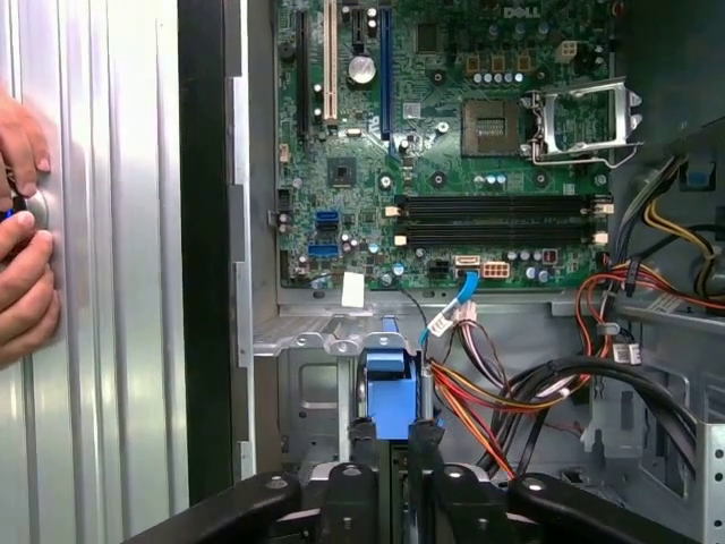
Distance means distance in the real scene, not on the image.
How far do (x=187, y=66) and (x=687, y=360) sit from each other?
0.291m

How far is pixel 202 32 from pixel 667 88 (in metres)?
0.271

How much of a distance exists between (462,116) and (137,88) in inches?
10.09

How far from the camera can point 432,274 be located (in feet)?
1.094

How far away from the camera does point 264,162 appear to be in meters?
0.306

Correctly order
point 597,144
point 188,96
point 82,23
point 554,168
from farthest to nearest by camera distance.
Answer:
1. point 82,23
2. point 554,168
3. point 597,144
4. point 188,96

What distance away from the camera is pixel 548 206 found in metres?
0.325

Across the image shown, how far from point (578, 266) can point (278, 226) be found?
0.741ft

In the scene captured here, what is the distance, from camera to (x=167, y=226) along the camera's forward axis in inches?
14.08

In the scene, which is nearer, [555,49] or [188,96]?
[188,96]

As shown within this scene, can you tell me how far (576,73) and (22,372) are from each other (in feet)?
1.630

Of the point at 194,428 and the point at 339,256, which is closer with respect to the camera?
the point at 194,428

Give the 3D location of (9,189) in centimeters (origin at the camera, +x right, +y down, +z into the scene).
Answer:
(-26.5, -6.6, 33.2)

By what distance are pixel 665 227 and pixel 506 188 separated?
10.5 centimetres

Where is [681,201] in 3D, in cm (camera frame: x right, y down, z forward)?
(24.3, -5.8, 33.7)

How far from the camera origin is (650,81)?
28.9 cm

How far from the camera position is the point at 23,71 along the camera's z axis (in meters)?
0.356

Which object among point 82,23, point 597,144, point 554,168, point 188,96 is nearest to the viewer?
point 188,96

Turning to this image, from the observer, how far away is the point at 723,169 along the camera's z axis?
1.095ft

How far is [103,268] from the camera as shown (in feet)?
1.185

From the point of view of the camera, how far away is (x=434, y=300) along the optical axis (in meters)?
0.344

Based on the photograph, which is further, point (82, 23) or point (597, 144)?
point (82, 23)

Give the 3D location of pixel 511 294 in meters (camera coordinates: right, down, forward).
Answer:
(0.114, 0.013, 0.343)
